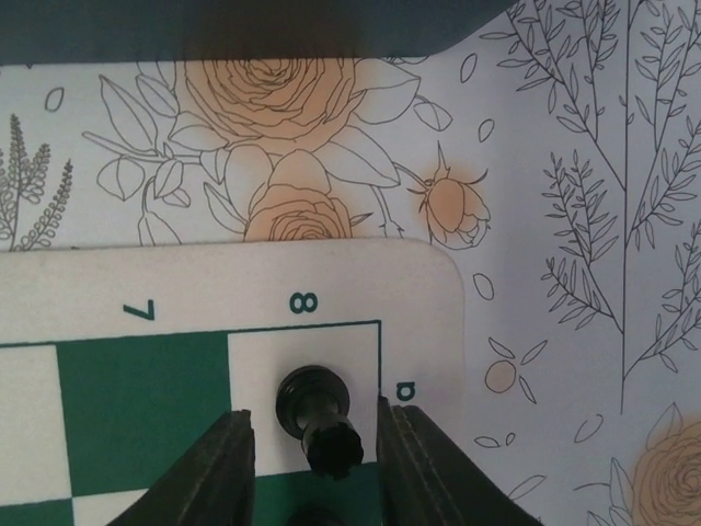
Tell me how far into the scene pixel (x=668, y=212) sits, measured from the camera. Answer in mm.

roughly 136 mm

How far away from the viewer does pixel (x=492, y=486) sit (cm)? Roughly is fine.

roughly 6 cm

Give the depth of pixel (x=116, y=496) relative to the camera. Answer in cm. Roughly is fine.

roughly 10 cm

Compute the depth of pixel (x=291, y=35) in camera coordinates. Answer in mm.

roughly 92 mm

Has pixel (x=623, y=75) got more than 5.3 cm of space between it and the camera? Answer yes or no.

yes

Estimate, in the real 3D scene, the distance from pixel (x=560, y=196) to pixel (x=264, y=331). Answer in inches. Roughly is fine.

roughly 3 in

